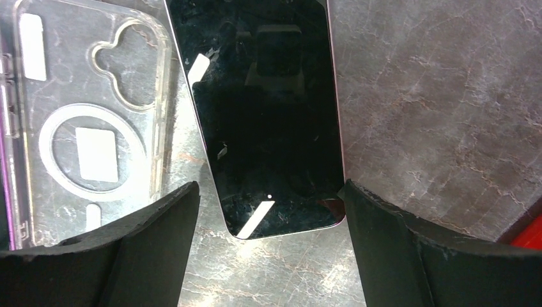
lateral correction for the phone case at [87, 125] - Left
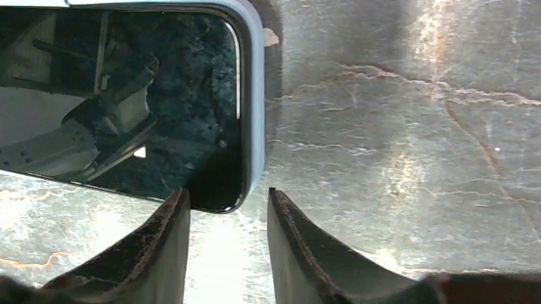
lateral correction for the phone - Left
